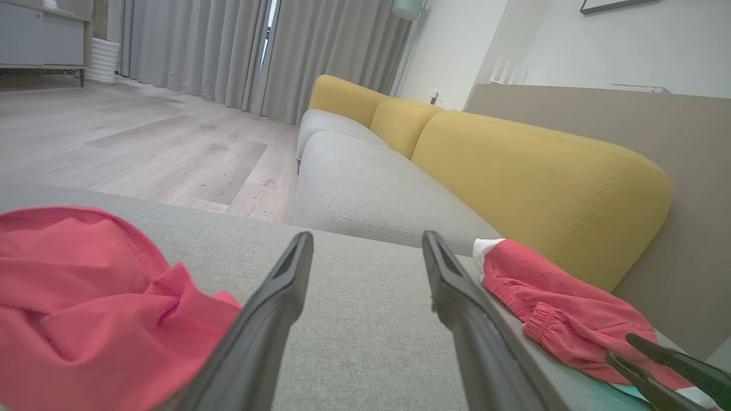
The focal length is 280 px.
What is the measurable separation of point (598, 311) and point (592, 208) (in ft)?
1.585

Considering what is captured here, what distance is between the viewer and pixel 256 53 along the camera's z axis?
9.868 ft

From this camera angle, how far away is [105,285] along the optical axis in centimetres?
13.8

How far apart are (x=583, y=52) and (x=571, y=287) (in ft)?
5.410

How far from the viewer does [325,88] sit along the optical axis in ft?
8.368

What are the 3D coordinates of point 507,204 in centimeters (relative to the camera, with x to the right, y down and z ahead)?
(44.5, -4.4, 87.1)

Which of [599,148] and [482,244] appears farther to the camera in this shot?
[599,148]

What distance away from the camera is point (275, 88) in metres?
3.196

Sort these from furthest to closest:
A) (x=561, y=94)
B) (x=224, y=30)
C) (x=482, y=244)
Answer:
(x=224, y=30) > (x=561, y=94) > (x=482, y=244)

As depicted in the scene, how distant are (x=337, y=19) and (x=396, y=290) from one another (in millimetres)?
3563

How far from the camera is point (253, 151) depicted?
1891 millimetres

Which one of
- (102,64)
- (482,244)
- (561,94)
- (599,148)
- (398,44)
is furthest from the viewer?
(398,44)

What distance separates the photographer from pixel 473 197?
3.404ft

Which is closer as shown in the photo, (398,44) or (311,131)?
(311,131)

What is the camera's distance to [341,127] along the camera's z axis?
1758 mm

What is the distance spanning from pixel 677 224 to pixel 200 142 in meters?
2.172

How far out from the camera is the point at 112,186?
0.987 metres

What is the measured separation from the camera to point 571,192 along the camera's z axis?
0.696 metres

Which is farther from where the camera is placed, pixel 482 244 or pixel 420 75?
pixel 420 75

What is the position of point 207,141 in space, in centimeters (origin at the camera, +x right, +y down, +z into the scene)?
(-102.9, -50.5, 179.8)

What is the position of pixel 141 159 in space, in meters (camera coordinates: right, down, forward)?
(-1.031, -0.274, 1.255)

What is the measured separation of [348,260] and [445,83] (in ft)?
7.124

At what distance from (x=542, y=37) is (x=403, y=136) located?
1021 mm
